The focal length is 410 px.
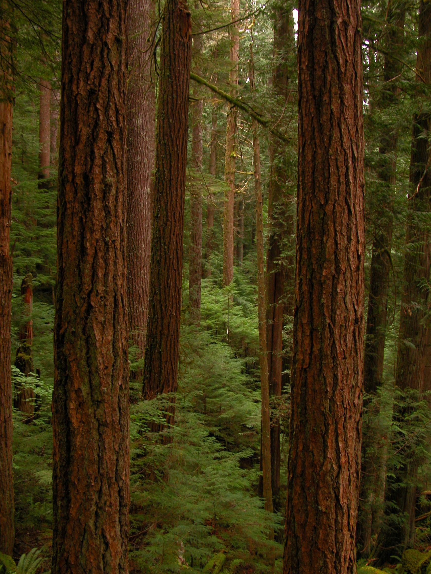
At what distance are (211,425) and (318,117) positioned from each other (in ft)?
27.0

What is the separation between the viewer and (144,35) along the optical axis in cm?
796

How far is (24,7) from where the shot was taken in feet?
14.9

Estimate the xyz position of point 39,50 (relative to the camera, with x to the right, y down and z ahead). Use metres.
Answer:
(-2.28, -3.07, 5.15)

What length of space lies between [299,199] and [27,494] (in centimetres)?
464

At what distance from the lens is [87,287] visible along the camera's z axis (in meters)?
2.77

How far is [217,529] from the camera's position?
570 centimetres

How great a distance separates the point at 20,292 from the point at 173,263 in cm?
751

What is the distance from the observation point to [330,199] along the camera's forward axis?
10.4ft

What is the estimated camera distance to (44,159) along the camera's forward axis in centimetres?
1494

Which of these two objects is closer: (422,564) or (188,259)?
(422,564)

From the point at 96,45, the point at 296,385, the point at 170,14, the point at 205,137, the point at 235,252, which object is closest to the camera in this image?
the point at 96,45

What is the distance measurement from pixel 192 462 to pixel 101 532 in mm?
3324

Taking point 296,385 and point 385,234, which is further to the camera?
point 385,234

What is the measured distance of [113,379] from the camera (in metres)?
2.85

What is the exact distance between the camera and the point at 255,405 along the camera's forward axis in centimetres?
1003

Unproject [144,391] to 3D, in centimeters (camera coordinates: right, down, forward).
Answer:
(-95, 139, 545)

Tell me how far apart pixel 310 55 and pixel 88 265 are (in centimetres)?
242

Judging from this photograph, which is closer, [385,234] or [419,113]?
[419,113]

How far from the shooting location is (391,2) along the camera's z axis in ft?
20.2

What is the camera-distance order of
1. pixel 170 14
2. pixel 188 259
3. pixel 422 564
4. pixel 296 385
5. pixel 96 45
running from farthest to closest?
pixel 188 259 → pixel 422 564 → pixel 170 14 → pixel 296 385 → pixel 96 45

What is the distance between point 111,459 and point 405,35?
25.5ft

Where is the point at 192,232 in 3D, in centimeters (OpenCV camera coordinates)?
(-82, -197, 1454)
